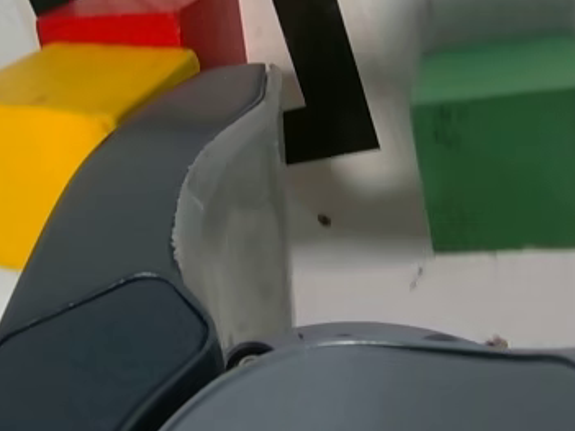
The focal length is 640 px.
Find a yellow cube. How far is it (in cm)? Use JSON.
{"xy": [51, 131], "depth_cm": 12.3}
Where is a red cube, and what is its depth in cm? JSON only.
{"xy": [154, 20], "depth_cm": 15.2}
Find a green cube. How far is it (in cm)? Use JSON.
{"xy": [510, 138], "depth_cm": 13.8}
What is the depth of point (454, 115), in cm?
14.0
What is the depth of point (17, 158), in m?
0.13
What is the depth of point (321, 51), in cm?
18.5
